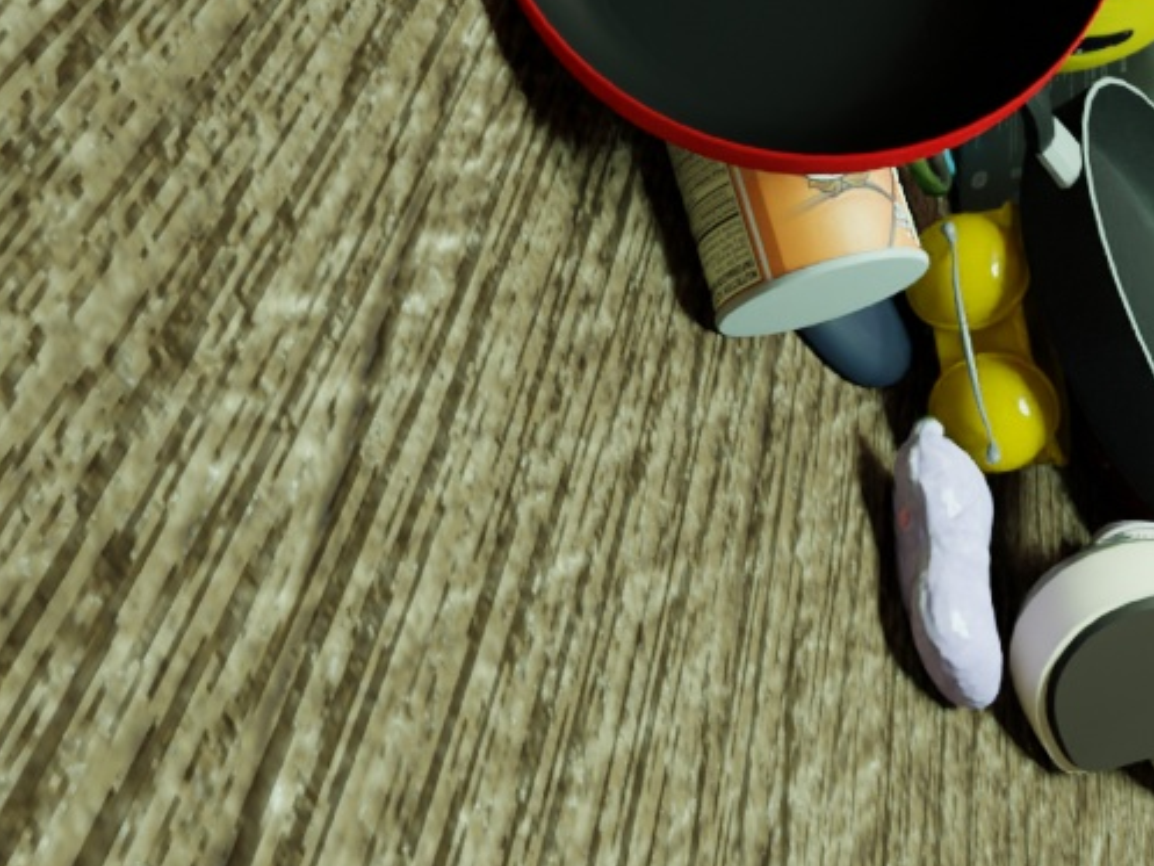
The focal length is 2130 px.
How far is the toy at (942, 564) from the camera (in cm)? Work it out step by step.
Edge pixels: (938, 420), (955, 705)
Real size ≈ 10.7 cm
Size in the image = √((955 − 938)² + (705 − 420)²) = 286 px
Distance from the camera = focal length × real size ÷ size in the image = 2130 × 10.7 ÷ 286 = 79.7 cm
